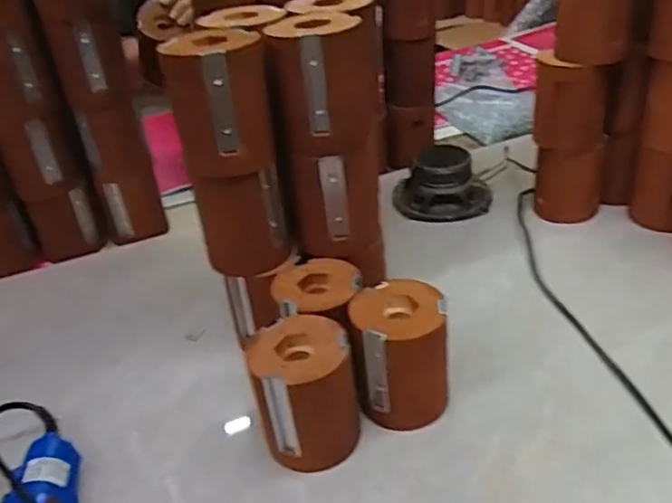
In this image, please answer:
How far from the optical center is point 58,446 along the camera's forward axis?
523mm

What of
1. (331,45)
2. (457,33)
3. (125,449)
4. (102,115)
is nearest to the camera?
(331,45)

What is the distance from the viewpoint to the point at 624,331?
0.616 m

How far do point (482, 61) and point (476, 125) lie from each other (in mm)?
324

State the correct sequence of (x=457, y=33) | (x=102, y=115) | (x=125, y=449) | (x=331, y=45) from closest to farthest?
(x=331, y=45), (x=125, y=449), (x=102, y=115), (x=457, y=33)

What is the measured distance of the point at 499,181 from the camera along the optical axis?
34.53 inches

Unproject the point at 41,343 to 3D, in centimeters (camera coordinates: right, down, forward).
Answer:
(-32.4, 10.1, 69.3)

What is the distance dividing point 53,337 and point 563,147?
615 mm

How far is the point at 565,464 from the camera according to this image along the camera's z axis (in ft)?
1.563

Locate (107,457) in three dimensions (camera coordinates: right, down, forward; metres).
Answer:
(-0.194, 0.175, 0.536)

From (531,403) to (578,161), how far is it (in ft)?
1.096

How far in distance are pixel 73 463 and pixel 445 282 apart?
0.400 m

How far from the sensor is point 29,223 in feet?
2.677

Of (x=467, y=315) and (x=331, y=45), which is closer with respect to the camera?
(x=331, y=45)

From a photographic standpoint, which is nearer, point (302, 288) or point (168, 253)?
point (302, 288)

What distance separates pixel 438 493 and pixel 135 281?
0.464 metres

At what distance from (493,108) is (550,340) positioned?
23.21 inches

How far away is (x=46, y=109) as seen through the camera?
2.503ft

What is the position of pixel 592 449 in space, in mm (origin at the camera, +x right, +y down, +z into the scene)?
(197, 152, 485)

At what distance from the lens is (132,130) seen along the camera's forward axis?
31.46 inches

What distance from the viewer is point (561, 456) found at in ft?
1.583

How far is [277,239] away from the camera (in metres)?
0.572

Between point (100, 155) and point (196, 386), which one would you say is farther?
point (100, 155)
